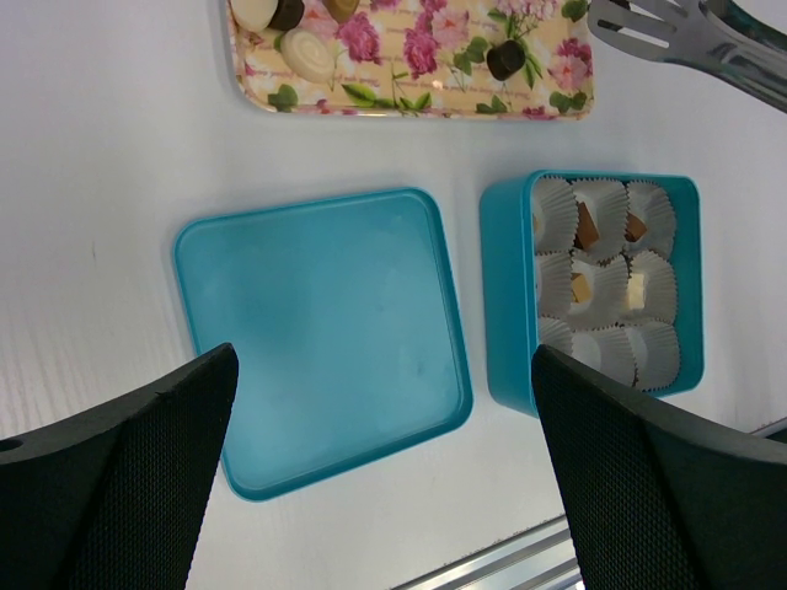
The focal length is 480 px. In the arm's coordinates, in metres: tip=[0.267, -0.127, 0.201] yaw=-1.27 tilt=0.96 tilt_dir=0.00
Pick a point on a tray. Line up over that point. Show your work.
Tray: pixel (408, 54)
Going straight down, the gripper lands at: (275, 331)
Error right in the picture ≈ 0.094 m
Error up in the picture ≈ 0.200 m
Picture right, in the arm's axes = (cos(yaw), sin(yaw)) = (cos(-1.27), sin(-1.27)) = (0.296, -0.955)
Picture up, in the arm's axes = (-sin(yaw), cos(yaw)) = (0.955, 0.296)
Move = error right × picture right + error up × picture up = 0.094 × (0.296, -0.955) + 0.200 × (0.955, 0.296) = (0.219, -0.031) m
Goal = tip + move = (0.267, -0.127) + (0.219, -0.031) = (0.486, -0.158) m
Distance to move = √(0.219² + (-0.031)²) = 0.221 m
Already lined up (within 0.02 m)? 0.221 ≥ 0.02, so no
